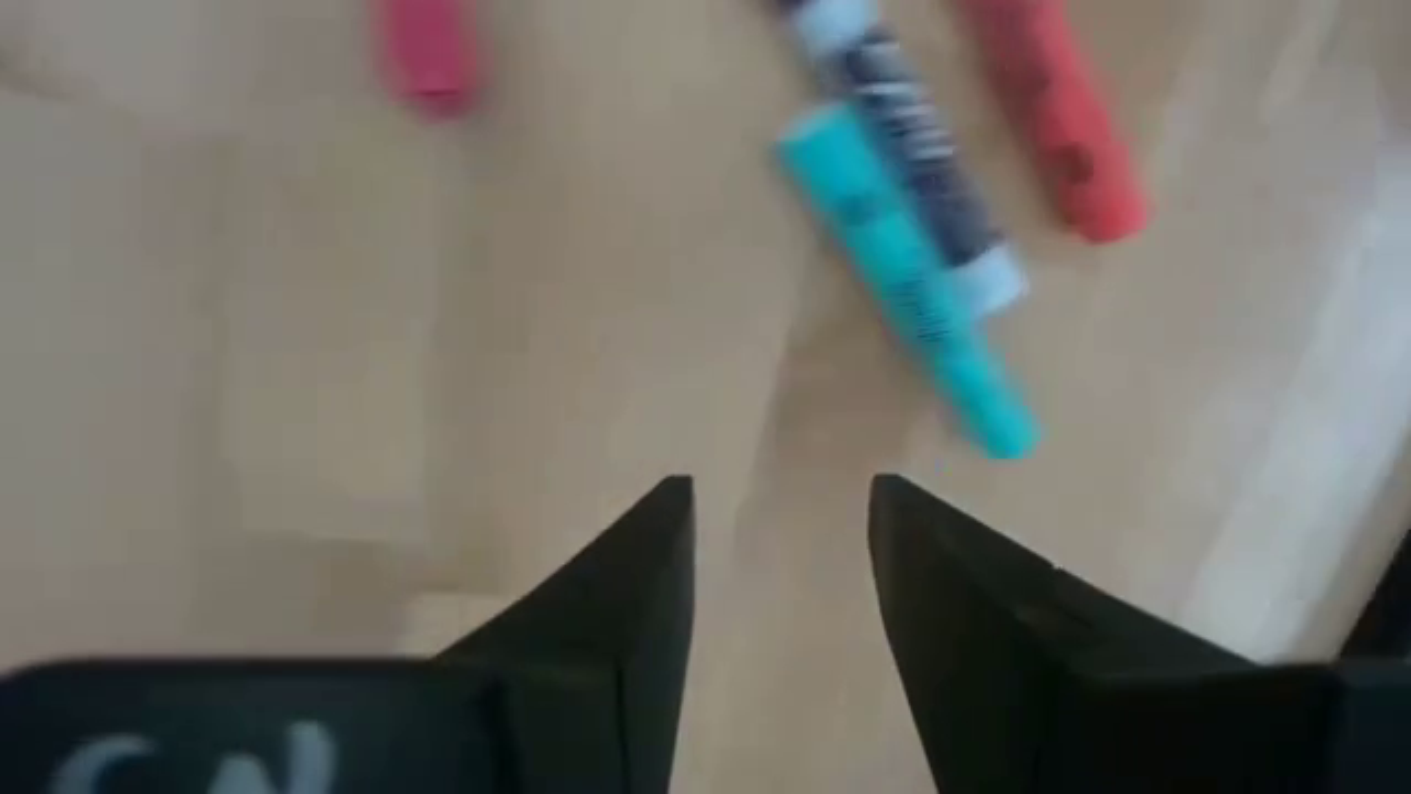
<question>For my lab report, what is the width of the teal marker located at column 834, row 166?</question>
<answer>0.018 m</answer>
